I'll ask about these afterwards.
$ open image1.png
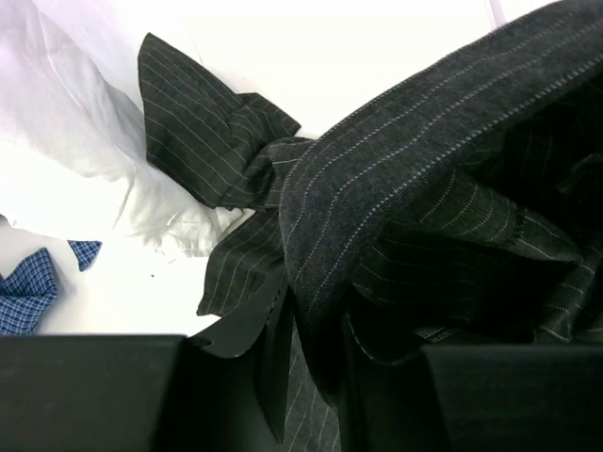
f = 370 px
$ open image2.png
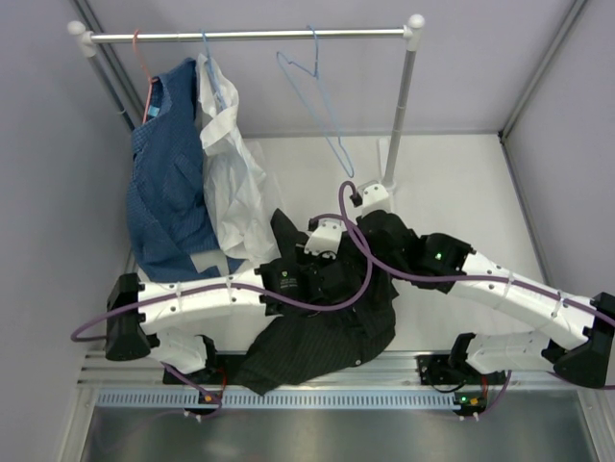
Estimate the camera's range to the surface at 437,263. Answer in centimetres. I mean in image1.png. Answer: 21.8cm
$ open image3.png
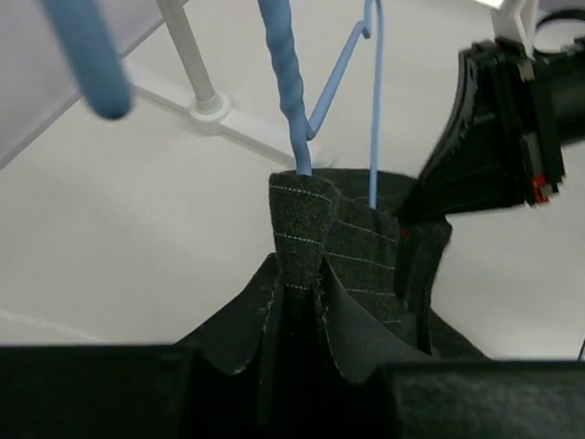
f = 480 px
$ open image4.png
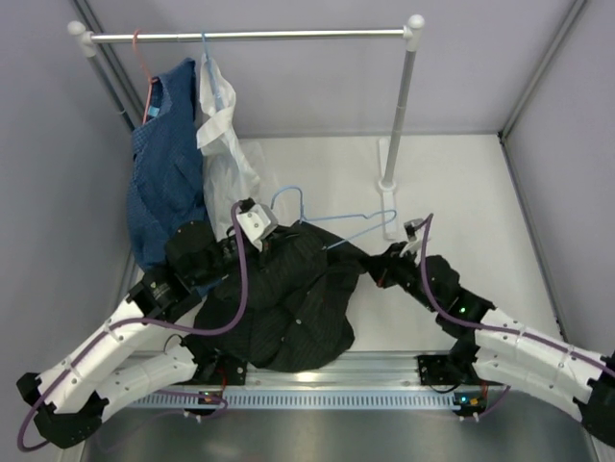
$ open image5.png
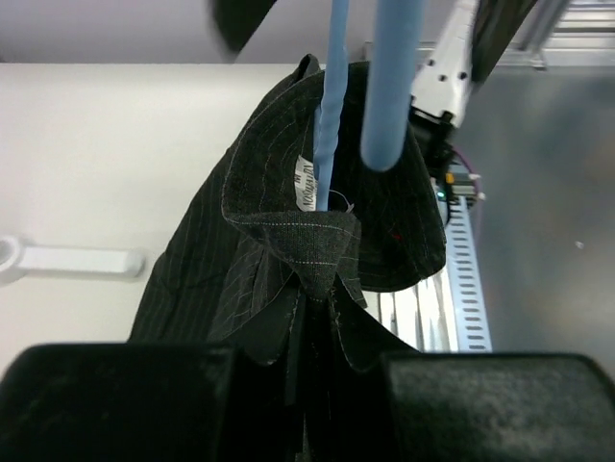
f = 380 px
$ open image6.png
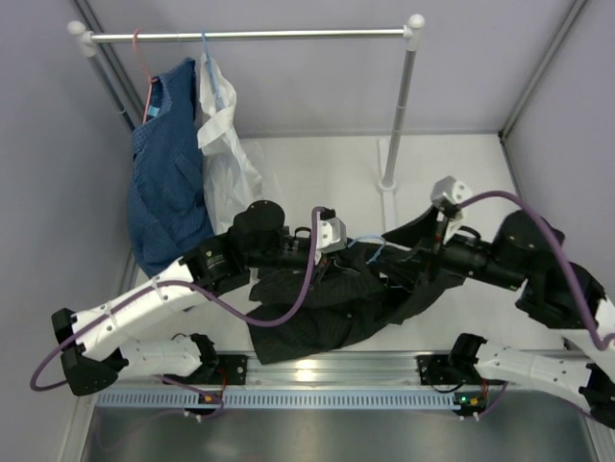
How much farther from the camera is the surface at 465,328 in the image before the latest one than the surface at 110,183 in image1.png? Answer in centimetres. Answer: 23.8cm
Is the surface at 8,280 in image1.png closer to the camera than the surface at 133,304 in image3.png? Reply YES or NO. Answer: YES
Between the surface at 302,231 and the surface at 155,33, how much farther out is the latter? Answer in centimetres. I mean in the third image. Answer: 64.3cm
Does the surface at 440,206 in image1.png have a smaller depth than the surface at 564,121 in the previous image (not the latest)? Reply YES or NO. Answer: YES
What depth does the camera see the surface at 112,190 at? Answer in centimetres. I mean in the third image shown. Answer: 59.8cm
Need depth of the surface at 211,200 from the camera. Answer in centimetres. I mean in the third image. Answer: 57.0cm
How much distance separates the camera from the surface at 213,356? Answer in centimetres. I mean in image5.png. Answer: 3.9cm
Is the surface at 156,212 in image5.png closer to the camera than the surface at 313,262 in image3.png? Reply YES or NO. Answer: NO
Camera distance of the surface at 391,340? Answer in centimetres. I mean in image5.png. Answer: 8.1cm
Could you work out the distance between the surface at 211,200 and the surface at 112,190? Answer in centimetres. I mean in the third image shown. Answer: 13.4cm
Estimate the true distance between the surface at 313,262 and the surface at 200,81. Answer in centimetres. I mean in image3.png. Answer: 50.2cm
